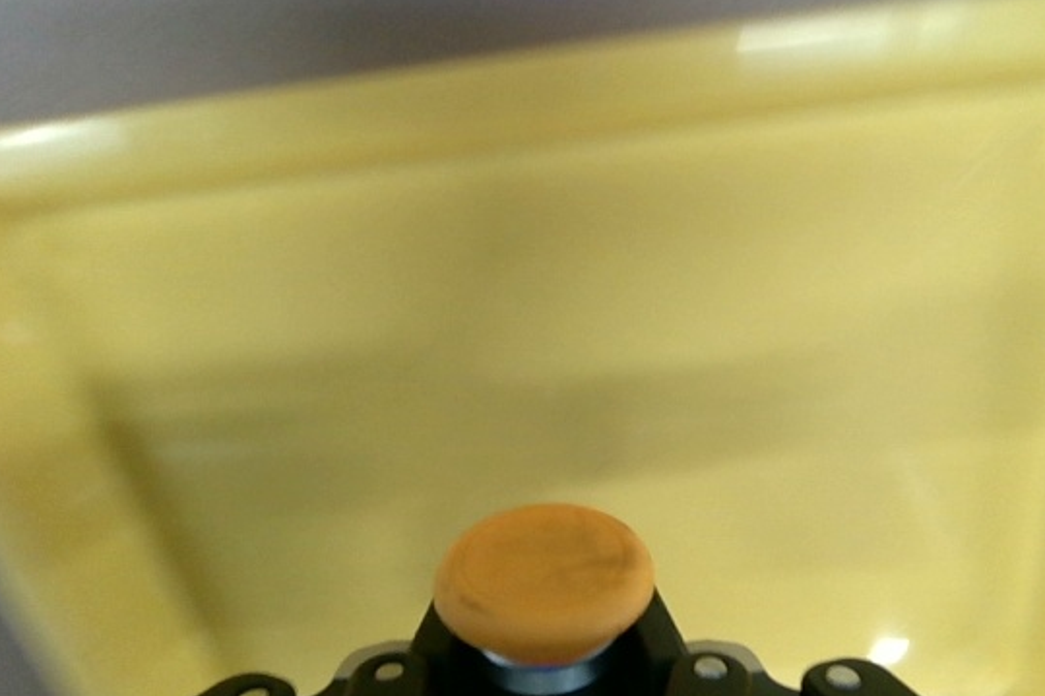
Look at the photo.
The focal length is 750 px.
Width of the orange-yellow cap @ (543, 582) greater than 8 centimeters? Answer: No.
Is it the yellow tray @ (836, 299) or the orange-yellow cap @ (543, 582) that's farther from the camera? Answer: The yellow tray.
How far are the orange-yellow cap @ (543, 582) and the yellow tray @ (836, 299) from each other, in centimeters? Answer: Around 11.4 centimeters.
